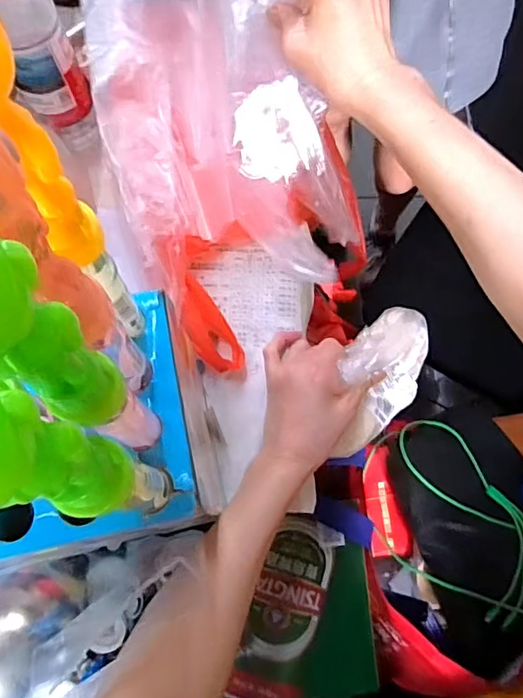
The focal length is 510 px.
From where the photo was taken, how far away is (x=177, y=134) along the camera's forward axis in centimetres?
47.7

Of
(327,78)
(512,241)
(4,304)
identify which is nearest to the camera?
(4,304)

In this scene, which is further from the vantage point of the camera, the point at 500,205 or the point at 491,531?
the point at 491,531

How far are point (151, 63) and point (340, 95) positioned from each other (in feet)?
0.707

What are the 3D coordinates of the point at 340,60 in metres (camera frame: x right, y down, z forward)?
(0.052, -0.185, 0.337)

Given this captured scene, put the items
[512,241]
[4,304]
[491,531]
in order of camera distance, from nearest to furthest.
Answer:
1. [4,304]
2. [512,241]
3. [491,531]

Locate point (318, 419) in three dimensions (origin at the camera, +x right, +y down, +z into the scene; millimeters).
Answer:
(48, 59, 414)

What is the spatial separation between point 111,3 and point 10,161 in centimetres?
46.0

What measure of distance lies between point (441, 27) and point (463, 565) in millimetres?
725

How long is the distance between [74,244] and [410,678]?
2.123 feet

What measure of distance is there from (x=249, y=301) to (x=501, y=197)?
26.0cm

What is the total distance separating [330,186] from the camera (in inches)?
17.88

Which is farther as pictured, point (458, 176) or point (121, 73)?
point (121, 73)

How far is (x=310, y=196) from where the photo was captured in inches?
18.34

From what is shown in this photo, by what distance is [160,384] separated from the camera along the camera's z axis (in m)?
0.314

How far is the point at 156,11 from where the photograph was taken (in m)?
0.511

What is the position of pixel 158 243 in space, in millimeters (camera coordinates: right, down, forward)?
(-84, -86, 438)

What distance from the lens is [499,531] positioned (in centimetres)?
59.9

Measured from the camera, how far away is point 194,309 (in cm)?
45.1

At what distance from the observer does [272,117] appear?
1.385ft

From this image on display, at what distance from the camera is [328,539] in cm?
57.5

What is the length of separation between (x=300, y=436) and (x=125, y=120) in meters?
0.306

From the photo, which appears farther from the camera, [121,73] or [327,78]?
[121,73]
